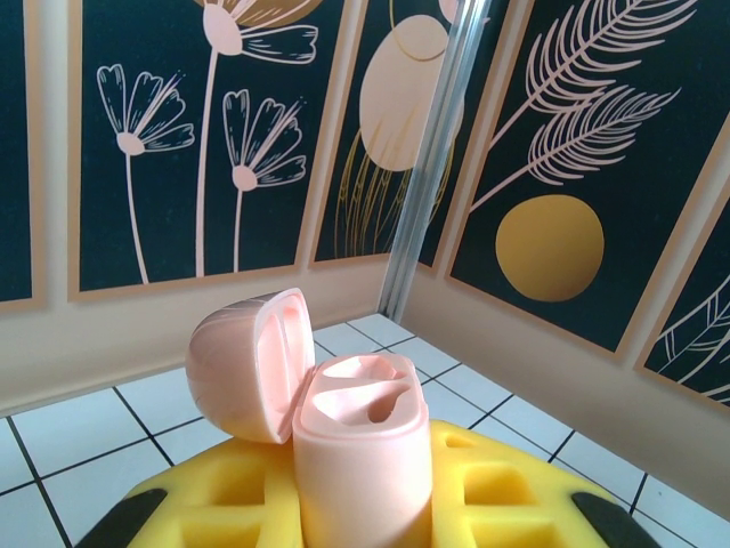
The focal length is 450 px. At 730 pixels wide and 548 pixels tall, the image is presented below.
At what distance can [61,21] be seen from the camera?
1.280 ft

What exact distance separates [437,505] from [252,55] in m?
0.57

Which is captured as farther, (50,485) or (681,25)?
(681,25)

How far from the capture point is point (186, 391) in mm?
552

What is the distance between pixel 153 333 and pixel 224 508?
57.7 cm

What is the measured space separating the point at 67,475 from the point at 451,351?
65.0 centimetres

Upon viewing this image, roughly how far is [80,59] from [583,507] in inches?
20.07

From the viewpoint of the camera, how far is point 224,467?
0.07 meters

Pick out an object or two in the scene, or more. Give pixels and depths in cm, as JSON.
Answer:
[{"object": "open charging case", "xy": [363, 434], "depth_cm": 6.0}]

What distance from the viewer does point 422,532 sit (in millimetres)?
62

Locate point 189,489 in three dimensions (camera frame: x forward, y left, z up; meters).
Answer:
(0.065, 0.025, -0.031)

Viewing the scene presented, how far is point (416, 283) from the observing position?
3.033 ft

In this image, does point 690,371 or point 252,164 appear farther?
point 690,371

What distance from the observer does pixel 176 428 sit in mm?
491

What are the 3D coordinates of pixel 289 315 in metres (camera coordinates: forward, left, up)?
(0.092, 0.015, -0.008)

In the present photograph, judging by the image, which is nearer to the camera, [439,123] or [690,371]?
[690,371]

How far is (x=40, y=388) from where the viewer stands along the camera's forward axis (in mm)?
496

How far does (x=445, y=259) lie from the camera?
2.866ft
